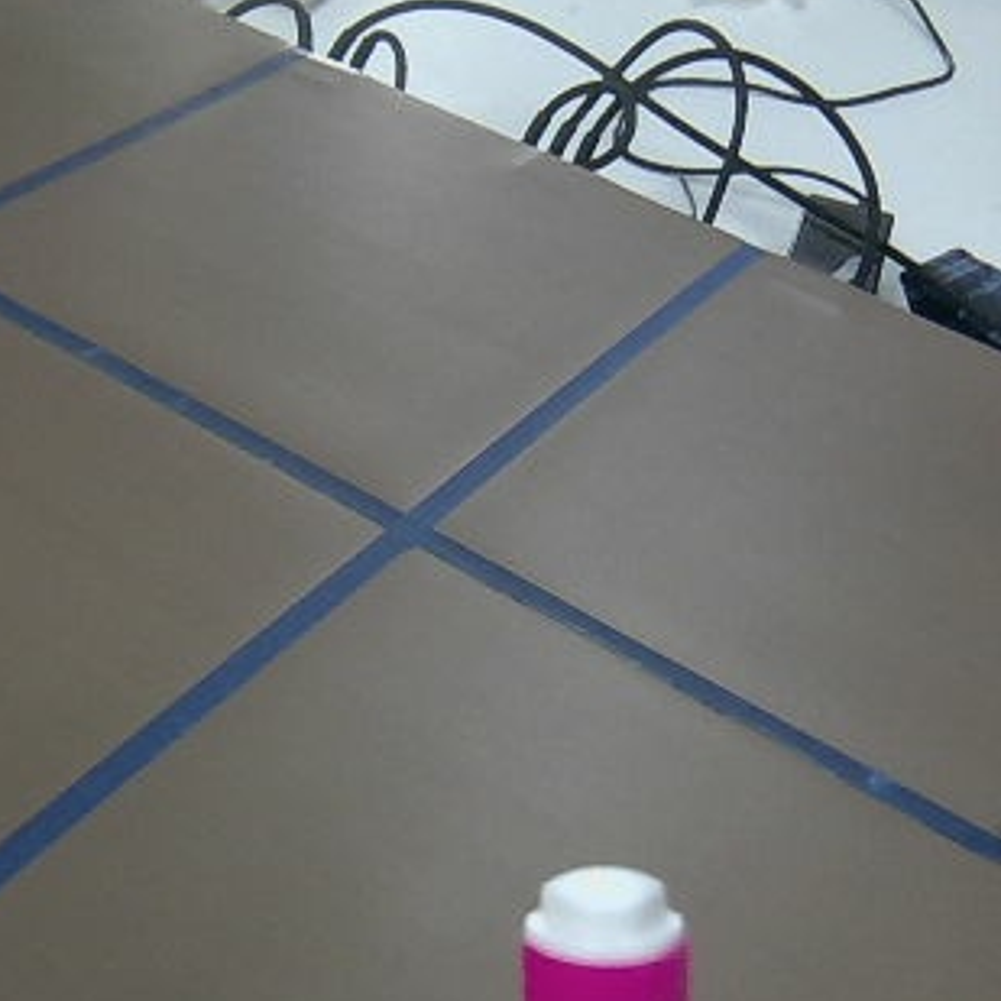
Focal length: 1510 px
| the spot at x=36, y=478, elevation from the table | 0 cm |
